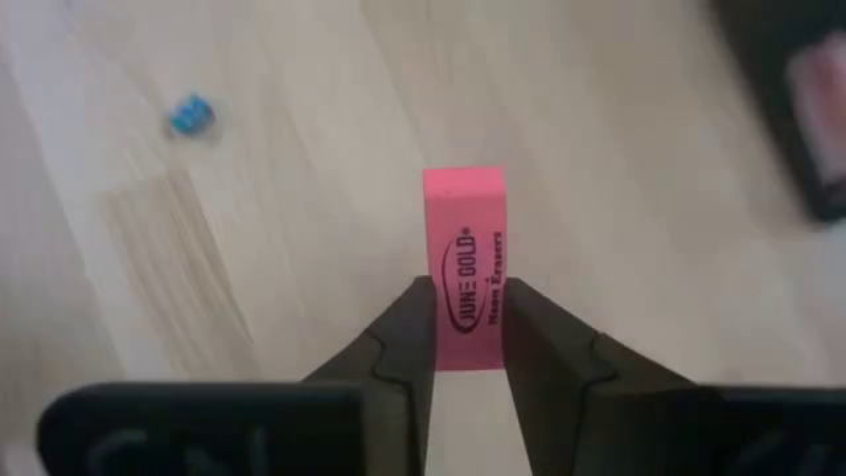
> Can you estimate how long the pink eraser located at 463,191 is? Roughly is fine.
2 inches
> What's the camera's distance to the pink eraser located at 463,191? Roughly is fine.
4 inches
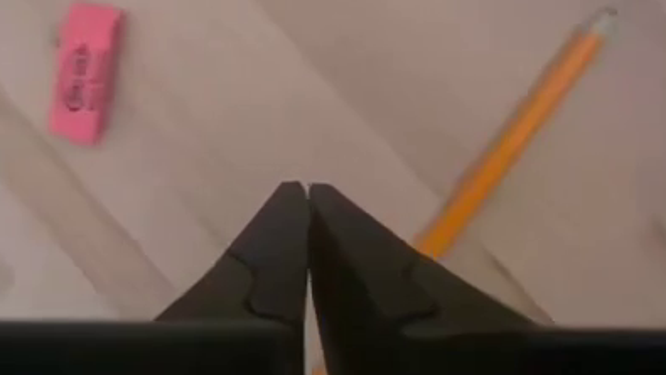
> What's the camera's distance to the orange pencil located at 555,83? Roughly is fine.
7 inches
